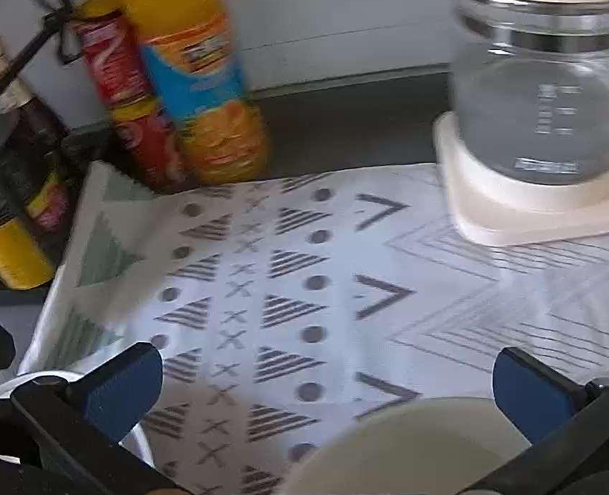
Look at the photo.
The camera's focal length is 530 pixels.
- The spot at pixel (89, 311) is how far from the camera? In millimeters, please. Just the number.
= 431
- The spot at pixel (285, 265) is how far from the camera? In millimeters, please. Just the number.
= 423
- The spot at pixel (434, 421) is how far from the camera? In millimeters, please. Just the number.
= 211
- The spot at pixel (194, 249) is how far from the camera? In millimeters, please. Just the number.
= 458
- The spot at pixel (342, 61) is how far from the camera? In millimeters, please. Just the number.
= 500
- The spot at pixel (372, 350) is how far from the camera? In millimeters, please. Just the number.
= 355
